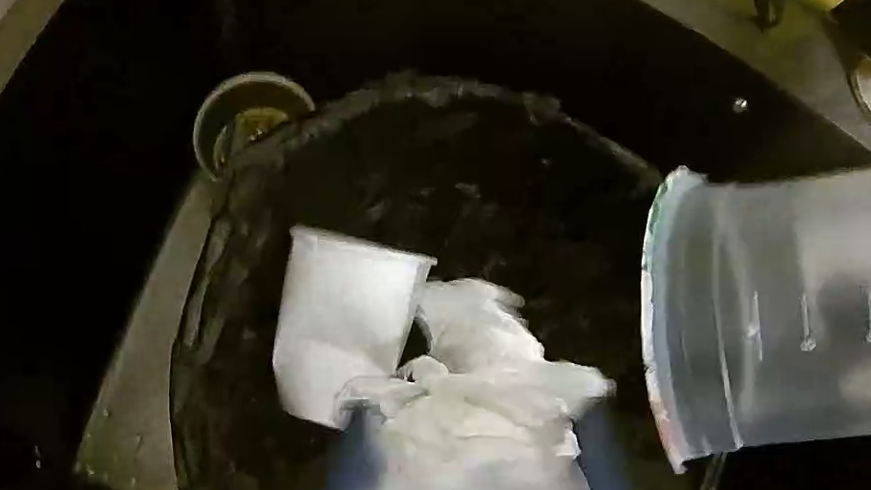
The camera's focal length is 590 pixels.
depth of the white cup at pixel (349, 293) The z-distance from the camera to the white cup at pixel (349, 293) is 26.1 centimeters.
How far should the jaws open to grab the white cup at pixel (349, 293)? The white cup at pixel (349, 293) measures 6.0 centimeters across.
